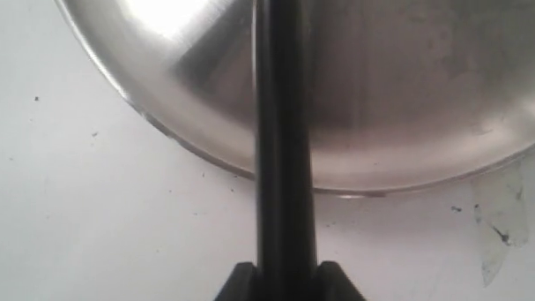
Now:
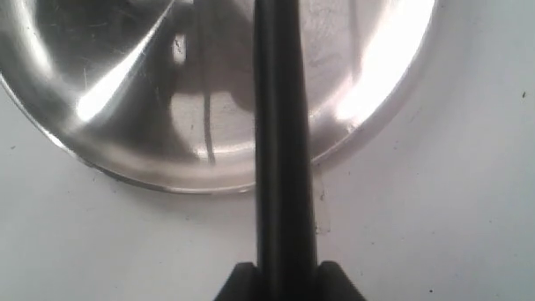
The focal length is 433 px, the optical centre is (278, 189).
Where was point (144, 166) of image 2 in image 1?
hidden
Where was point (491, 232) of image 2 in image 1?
out of view
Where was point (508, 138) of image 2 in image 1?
out of view
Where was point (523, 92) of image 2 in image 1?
out of view
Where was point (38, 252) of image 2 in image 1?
[134, 268]
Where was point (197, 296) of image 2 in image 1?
out of view
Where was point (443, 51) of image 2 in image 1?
out of view
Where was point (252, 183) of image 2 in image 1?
[424, 178]
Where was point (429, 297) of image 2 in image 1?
out of view
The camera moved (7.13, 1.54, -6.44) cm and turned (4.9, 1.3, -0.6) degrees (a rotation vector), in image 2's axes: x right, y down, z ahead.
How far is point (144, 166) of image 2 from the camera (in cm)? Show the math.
Match in image 1: hidden, so can't triangulate
Estimated depth: about 24.7 cm
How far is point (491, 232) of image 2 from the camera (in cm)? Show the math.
Match in image 1: out of view, so can't triangulate
Estimated depth: about 24.5 cm
